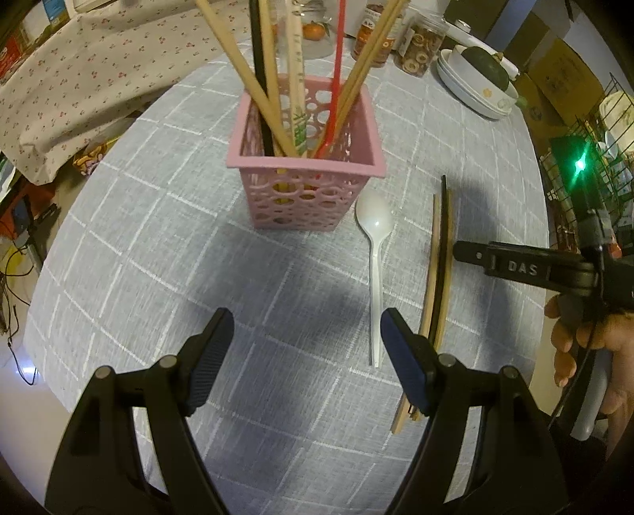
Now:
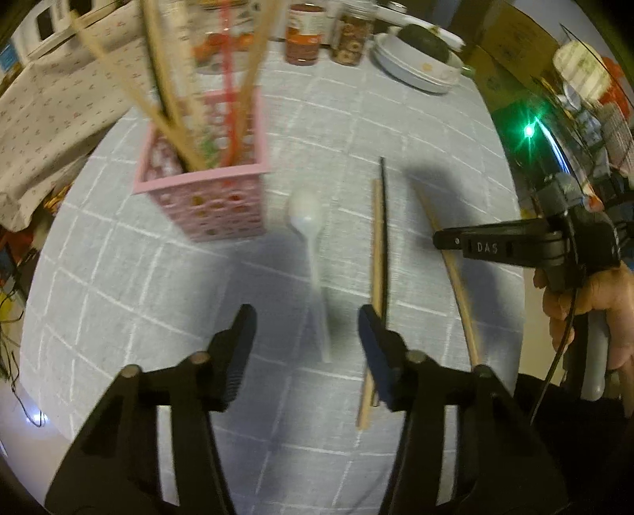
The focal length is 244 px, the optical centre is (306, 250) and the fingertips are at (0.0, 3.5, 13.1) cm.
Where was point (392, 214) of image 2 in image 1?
[450, 232]
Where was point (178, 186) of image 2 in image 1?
[274, 169]
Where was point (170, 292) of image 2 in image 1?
[223, 276]
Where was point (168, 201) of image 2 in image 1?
[254, 182]
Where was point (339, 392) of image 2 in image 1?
[380, 396]
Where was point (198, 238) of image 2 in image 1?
[264, 224]
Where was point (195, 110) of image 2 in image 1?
[296, 92]
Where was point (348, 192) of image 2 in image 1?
[412, 203]
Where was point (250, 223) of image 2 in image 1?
[327, 219]
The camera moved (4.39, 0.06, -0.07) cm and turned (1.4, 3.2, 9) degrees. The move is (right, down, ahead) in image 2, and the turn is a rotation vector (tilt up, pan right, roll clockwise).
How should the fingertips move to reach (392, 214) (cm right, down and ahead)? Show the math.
Match in image 1: (450, 232)
Lens distortion: too large to triangulate
Depth: about 23.1 cm
Right of the camera: about 8.6 cm
Down from the camera: about -3.6 cm
Offset = (right, down, depth) - fingertips = (8.6, -3.6, 23.1) - (0.0, 3.5, 13.1) = (8.6, -7.1, 10.0) cm
Between the fingers? no
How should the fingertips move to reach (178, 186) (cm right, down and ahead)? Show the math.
Match in image 1: (274, 169)
Lens distortion: too large to triangulate
Depth: about 11.6 cm
Right of the camera: about -7.0 cm
Down from the camera: about -3.4 cm
Offset = (right, down, depth) - fingertips = (-7.0, -3.4, 11.6) - (0.0, 3.5, 13.1) = (-7.0, -6.9, -1.5) cm
Between the fingers? no
